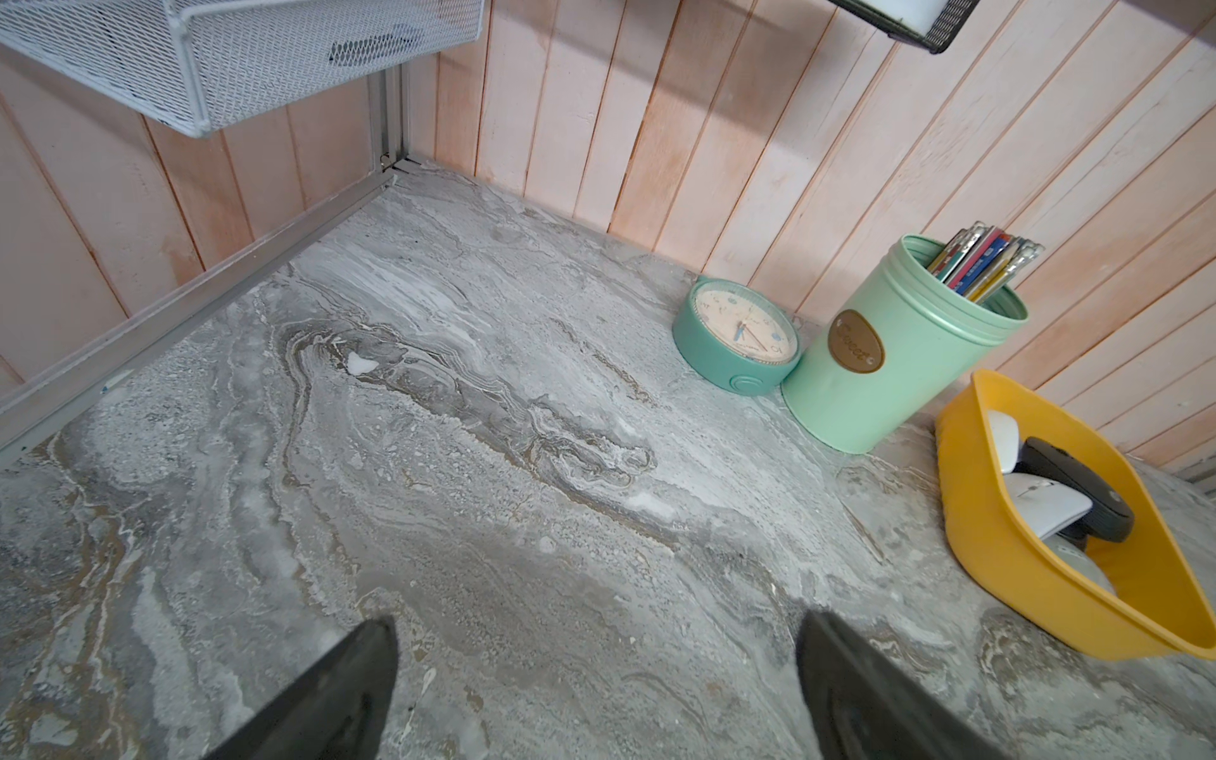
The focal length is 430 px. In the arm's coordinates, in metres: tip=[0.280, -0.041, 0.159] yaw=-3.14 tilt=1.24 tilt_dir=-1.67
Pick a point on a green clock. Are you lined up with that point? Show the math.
Green clock: at (736, 336)
Where the gripper would land, going straight down: (505, 728)
Error right in the image ≈ 0.170 m
Error up in the image ≈ 0.278 m
Image right, in the arm's axes = (cos(yaw), sin(yaw)) = (cos(-3.14), sin(-3.14)) = (-1.000, -0.002)
Image up, in the arm's axes = (-sin(yaw), cos(yaw)) = (0.002, -1.000)
Move = error right × image right + error up × image up = 0.170 × (-1.000, -0.002) + 0.278 × (0.002, -1.000) = (-0.169, -0.278) m
Target = tip + move = (0.280, -0.041) + (-0.169, -0.278) = (0.111, -0.319) m
Length of the move = √((-0.169)² + (-0.278)²) = 0.325 m
Lined up (within 0.02 m)? 0.325 ≥ 0.02, so no
